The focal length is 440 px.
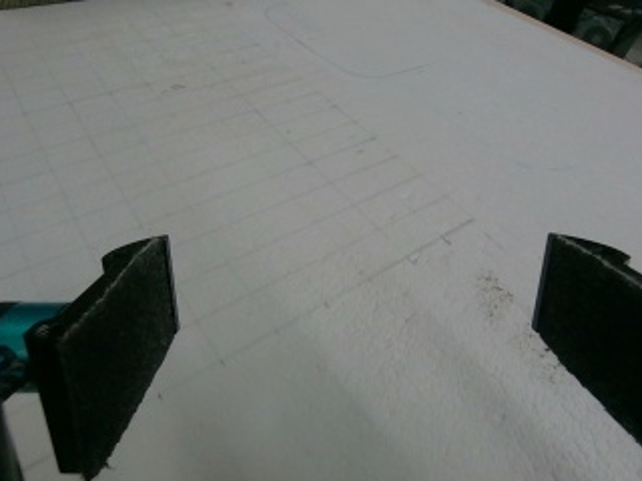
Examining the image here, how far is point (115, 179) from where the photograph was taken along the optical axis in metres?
0.217

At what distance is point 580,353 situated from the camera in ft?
0.290

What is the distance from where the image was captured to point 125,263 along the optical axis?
3.20 inches

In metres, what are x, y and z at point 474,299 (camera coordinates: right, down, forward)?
(0.067, 0.026, 0.192)

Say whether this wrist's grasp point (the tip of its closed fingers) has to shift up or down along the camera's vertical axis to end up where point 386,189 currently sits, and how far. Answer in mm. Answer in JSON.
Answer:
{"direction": "up", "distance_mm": 34}

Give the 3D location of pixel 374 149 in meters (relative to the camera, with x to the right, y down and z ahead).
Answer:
(0.031, -0.054, 0.258)

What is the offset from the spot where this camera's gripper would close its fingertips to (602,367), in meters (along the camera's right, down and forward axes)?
(0.047, 0.017, -0.030)

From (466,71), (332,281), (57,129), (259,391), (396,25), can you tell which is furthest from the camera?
(396,25)

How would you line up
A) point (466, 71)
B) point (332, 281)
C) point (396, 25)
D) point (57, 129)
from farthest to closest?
point (396, 25), point (466, 71), point (57, 129), point (332, 281)

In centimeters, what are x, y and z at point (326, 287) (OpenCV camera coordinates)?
(0.2, 2.0, 18.7)

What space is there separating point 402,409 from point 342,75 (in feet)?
0.792

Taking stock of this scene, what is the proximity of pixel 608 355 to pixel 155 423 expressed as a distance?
0.130 m

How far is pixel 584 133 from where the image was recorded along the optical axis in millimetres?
297

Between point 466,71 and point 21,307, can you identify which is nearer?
point 21,307

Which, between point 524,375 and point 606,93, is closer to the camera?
point 524,375

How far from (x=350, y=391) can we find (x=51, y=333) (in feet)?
0.381

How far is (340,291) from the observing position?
187 millimetres

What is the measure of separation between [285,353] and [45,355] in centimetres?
11.1

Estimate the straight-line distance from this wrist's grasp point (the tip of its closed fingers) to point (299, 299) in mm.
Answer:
73

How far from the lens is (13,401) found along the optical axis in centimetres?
13.3

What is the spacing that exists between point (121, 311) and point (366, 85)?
0.271 m

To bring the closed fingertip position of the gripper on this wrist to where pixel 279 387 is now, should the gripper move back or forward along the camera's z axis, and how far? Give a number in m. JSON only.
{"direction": "forward", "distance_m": 0.043}

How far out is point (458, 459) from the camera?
0.146 meters

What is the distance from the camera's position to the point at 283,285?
0.609 feet

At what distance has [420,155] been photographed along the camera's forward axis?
0.259m

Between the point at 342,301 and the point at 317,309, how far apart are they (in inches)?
0.44

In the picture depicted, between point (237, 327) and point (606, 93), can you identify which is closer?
point (237, 327)
